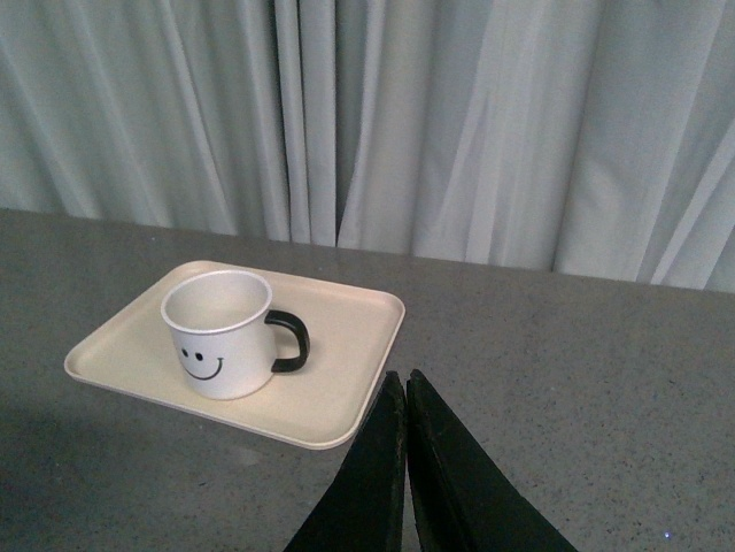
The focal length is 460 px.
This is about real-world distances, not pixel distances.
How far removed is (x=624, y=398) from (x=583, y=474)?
0.102 m

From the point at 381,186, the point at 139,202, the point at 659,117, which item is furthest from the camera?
the point at 139,202

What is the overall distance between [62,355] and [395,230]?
1.372ft

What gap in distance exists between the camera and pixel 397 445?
0.075 metres

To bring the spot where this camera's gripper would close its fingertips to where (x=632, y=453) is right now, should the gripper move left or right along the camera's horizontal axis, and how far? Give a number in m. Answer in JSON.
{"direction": "right", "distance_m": 0.203}

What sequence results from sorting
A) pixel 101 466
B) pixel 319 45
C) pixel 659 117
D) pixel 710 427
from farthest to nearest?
pixel 319 45
pixel 659 117
pixel 710 427
pixel 101 466

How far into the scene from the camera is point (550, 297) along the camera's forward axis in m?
0.552

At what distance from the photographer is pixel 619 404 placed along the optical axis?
1.333ft

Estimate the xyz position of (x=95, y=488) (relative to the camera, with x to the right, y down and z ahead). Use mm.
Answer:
(-204, 155, 340)

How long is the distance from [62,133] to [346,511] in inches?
32.29

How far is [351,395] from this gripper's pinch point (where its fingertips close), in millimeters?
331

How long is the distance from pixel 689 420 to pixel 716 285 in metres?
0.241

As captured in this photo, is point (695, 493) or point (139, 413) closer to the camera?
point (695, 493)

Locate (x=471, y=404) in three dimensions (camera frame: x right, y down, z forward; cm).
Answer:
(9.3, 11.0, 41.0)

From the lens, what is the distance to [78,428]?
1.273 ft

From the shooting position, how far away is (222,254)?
654 millimetres

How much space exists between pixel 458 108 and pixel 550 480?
373mm

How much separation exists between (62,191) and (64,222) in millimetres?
50

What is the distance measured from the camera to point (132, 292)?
57.0 cm

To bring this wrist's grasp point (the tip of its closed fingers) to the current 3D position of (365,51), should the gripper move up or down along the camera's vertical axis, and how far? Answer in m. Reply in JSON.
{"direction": "up", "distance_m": 0.269}

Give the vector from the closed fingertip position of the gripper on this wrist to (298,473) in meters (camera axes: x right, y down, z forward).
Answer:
(-0.062, 0.125, 0.250)

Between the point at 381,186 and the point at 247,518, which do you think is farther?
the point at 381,186

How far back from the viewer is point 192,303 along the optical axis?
1.380 feet

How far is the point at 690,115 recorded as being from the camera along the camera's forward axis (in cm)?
44.3

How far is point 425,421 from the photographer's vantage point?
0.265ft

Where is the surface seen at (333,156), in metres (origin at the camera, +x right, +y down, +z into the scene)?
(-0.044, -0.159, 0.583)

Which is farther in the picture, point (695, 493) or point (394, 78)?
point (394, 78)
